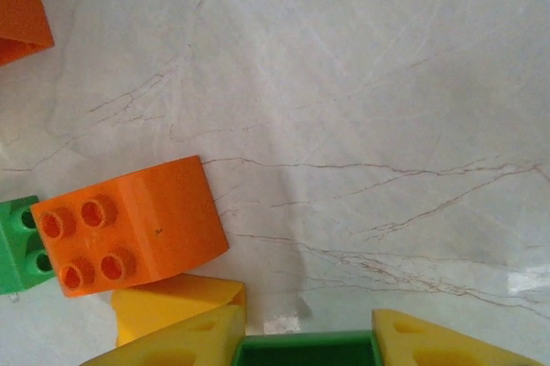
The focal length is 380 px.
Input: If the photo were cut along a vertical line running between the green brick located at column 23, row 266 and the orange lego located at column 143, row 227, which piece would hold the green brick located at column 23, row 266, the left or right one? Return JSON.
Output: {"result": "left"}
Input: To centre the orange lego located at column 143, row 227, which direction would be productive to pan, right or left? Return JSON.
Output: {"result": "left"}
